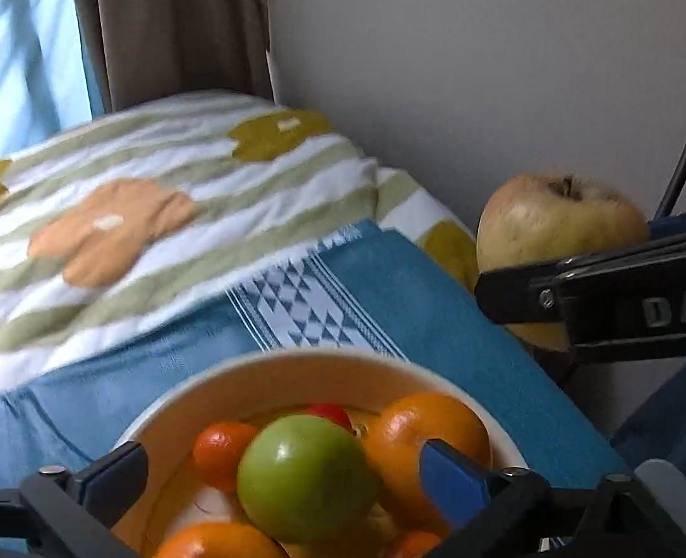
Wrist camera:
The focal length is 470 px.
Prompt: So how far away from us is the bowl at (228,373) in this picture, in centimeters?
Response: Approximately 23.1 centimeters

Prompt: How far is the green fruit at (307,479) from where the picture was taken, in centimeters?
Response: Approximately 16.2 centimeters

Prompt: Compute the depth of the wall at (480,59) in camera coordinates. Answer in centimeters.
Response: Approximately 77.0 centimeters

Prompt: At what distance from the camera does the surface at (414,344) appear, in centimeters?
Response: Approximately 28.8 centimeters

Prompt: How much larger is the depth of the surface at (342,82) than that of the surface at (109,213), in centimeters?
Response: Approximately 37.5 centimeters

